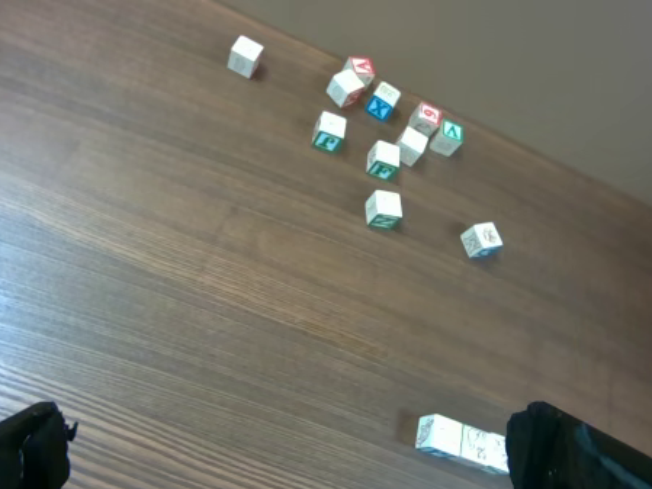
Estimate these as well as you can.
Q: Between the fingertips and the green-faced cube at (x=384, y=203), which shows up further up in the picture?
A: The green-faced cube at (x=384, y=203).
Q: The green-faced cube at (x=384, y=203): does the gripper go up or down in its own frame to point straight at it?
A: Down.
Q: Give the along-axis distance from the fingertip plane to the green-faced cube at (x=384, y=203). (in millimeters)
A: Roughly 427 mm.
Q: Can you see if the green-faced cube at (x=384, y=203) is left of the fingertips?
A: No.
